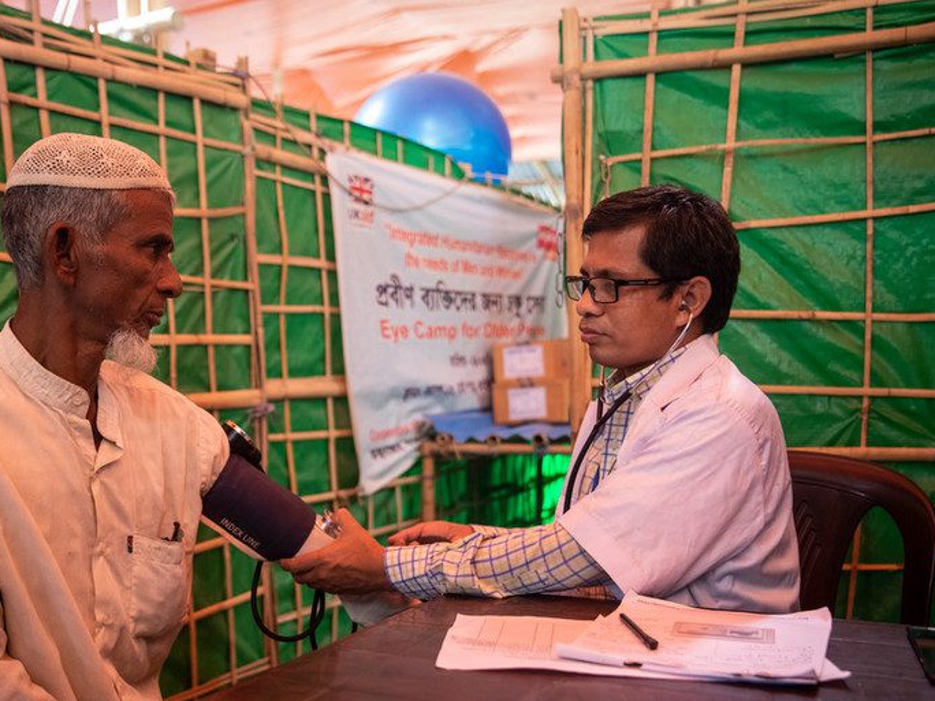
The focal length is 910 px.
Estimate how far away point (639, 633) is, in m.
1.340
